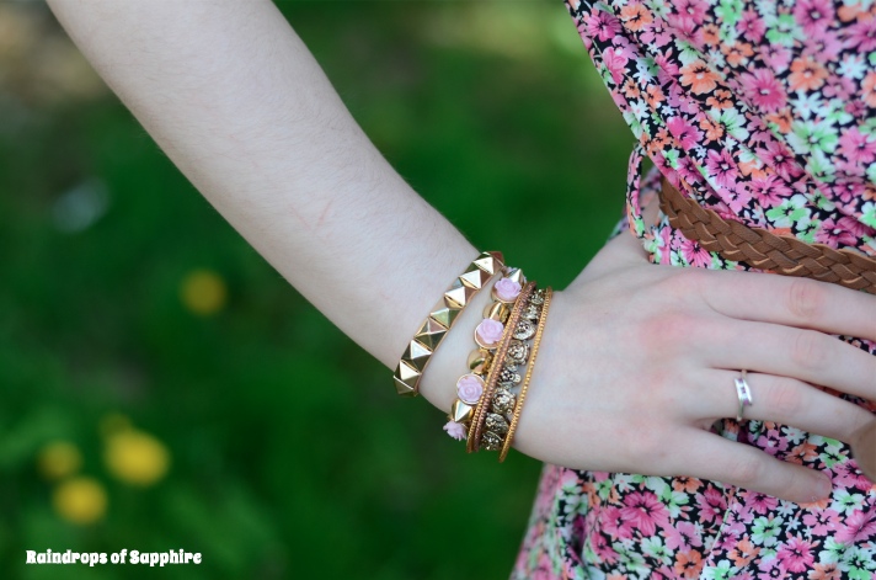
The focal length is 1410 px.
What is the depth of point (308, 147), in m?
0.482
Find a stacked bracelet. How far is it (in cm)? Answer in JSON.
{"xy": [484, 354], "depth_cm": 49.3}
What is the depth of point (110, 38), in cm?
46.8
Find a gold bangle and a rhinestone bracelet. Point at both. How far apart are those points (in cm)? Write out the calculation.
Gold bangle: pixel (527, 377), depth ≈ 49.0 cm
Rhinestone bracelet: pixel (508, 377), depth ≈ 49.0 cm
Offset across the image ≈ 0.6 cm
Depth offset = 49.0 - 49.0 = 0.0 cm
Straight-line distance = √(offset across the image² + depth offset²) = √(0.6² + 0.0²) = 0.6 cm
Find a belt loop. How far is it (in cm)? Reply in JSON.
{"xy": [635, 191], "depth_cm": 51.5}
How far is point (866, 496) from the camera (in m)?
0.482
